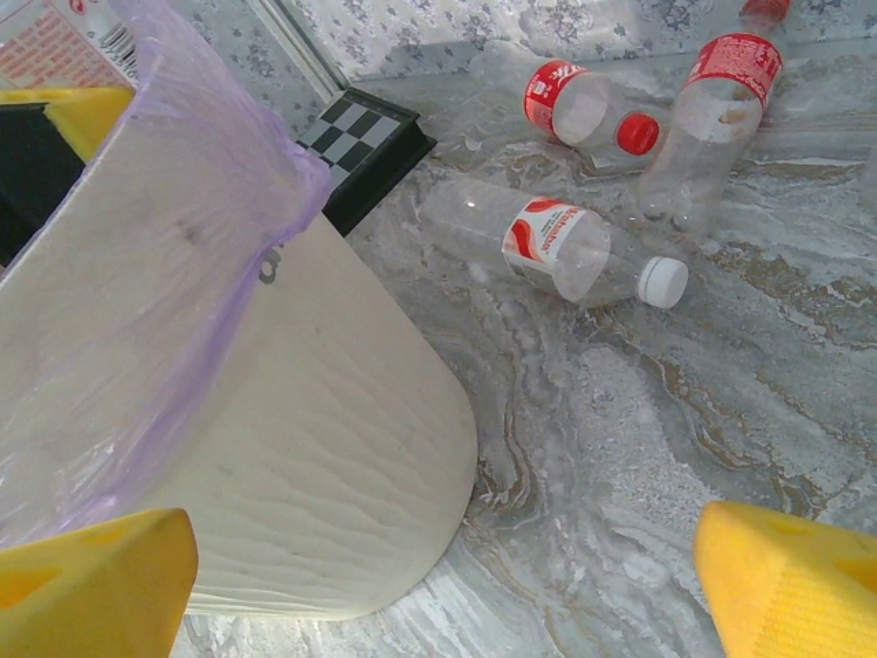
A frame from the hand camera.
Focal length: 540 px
1. Give the vector from the gripper fingertips to the white-capped bottle in inches, in the camera frame with x right, y down, z forward.
(3.6, -3.4, 10.6)
